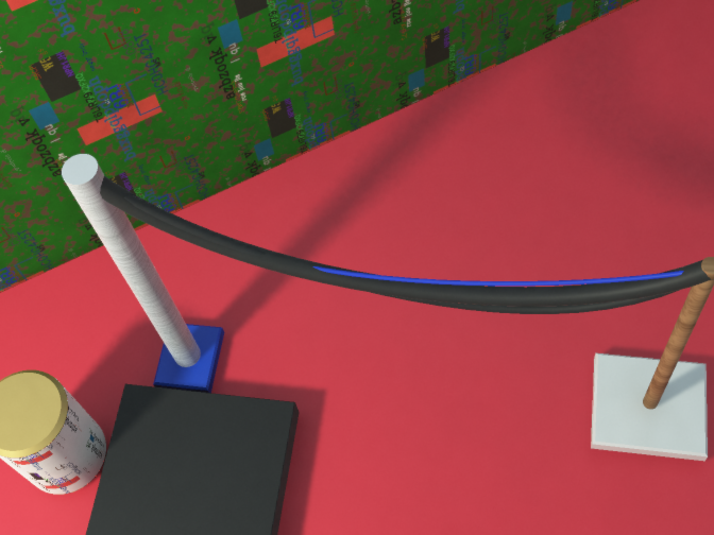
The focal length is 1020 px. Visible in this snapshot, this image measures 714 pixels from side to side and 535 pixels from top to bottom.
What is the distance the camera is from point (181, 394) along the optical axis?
0.885 meters

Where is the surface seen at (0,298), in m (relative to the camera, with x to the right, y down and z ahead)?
(-0.346, 0.030, 0.978)

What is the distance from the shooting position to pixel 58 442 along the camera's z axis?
2.619 feet

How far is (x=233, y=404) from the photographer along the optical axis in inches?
34.51

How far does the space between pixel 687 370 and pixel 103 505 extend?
0.502 meters

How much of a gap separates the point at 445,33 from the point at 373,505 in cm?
68.6

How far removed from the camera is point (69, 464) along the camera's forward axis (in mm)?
832

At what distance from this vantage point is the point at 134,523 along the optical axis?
0.834m

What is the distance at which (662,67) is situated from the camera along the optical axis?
1038mm

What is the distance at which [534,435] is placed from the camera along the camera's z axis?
2.847 feet

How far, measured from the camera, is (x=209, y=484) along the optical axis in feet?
2.770

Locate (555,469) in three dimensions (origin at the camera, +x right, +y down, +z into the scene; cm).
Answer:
(16.4, 16.8, 85.2)

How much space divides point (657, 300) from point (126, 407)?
0.477m

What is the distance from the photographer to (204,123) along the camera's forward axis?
123.6 cm

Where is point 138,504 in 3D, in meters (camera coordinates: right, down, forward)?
(-0.181, 0.197, 0.841)

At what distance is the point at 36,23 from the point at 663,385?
678 mm

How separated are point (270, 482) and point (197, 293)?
0.211 metres
